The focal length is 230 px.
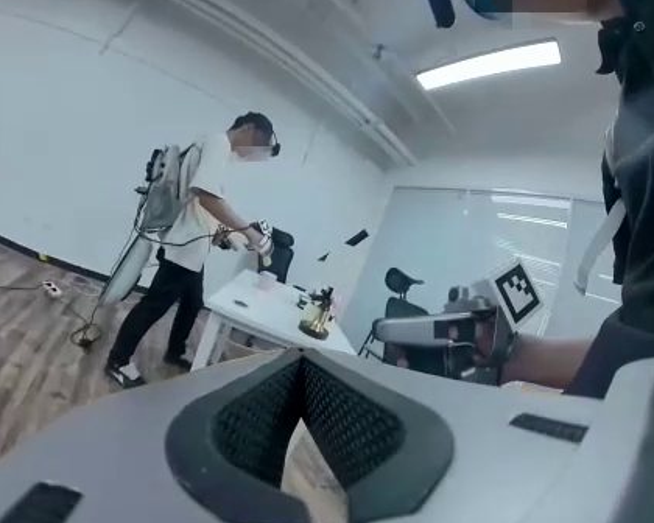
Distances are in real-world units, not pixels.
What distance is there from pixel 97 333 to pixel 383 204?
350.1 cm

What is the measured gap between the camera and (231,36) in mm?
1781

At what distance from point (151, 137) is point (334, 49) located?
225.2cm

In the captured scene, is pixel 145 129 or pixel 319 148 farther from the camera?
pixel 319 148

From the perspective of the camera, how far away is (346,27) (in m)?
1.791

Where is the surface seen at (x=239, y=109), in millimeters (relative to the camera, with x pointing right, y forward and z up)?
(-914, 2091, 1619)

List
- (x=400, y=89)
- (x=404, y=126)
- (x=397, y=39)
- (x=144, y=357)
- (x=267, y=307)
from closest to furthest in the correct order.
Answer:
(x=267, y=307), (x=144, y=357), (x=397, y=39), (x=400, y=89), (x=404, y=126)

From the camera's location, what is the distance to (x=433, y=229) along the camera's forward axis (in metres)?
2.681

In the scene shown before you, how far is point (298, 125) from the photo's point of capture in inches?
99.06

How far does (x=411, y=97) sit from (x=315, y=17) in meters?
1.556

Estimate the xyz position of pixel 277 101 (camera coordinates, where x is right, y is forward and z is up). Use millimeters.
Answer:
(-531, 2304, 1835)

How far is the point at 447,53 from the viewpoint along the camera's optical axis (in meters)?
1.933

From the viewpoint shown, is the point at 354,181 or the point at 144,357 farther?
the point at 354,181

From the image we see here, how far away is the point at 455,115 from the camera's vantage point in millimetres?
2697

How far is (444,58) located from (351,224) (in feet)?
7.909

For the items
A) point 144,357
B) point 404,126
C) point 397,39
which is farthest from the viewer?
point 404,126

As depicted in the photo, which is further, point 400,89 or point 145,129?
point 400,89

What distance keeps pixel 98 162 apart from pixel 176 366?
6.402ft

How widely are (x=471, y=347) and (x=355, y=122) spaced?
9.377 ft

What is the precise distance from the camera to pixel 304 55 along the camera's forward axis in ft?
5.769

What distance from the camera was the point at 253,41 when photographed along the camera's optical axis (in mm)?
1615

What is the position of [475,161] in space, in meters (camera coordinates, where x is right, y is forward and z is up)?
(1.775, 2.425, 1.127)

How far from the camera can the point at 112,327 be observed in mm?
1308
